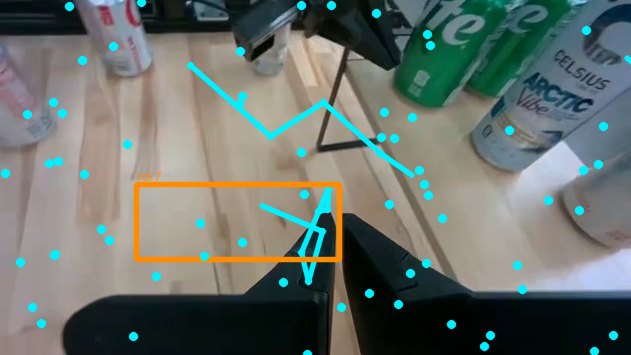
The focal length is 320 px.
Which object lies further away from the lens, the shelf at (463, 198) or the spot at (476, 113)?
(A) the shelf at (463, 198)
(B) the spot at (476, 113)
B
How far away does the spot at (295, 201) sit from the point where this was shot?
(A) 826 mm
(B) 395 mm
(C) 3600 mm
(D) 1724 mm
B
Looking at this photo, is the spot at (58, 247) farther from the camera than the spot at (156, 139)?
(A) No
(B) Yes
A
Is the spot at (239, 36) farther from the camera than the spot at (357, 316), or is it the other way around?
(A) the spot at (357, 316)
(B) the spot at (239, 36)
B
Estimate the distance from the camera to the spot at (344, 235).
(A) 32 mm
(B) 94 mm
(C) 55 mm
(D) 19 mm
B
